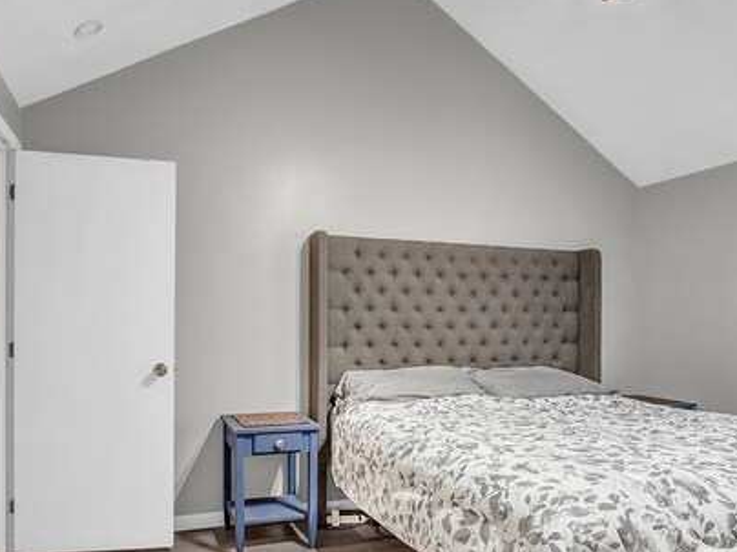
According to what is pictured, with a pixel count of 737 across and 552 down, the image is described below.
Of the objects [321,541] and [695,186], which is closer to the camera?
[321,541]

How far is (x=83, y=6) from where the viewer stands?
2359 mm

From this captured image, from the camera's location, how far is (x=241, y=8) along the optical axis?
3.23 metres

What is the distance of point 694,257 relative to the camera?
4093mm

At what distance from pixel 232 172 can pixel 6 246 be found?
1250 mm

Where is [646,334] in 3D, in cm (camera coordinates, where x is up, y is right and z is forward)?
(-43, 200, 438)

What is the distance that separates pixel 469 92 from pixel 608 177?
126 cm

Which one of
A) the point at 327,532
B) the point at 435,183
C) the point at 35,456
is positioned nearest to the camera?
the point at 35,456

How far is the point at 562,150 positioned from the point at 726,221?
1.12m

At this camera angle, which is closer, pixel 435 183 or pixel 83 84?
pixel 83 84

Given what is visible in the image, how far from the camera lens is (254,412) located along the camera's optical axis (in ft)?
10.9

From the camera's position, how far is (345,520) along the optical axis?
3329 mm

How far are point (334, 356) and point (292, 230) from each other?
0.79m

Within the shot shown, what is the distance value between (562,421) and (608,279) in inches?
76.1

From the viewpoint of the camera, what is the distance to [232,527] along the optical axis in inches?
125

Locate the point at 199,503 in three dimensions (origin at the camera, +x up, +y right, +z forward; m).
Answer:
(-1.30, -0.96, 3.19)

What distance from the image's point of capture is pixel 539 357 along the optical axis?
158 inches

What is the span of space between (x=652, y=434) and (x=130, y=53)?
3.07 metres

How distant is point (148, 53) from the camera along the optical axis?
10.4 feet

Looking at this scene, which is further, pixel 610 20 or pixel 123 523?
pixel 610 20

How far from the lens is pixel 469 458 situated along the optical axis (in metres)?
2.04

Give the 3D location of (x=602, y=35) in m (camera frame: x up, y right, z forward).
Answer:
(1.38, 1.34, 3.56)

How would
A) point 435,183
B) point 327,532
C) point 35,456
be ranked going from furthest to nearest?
point 435,183, point 327,532, point 35,456
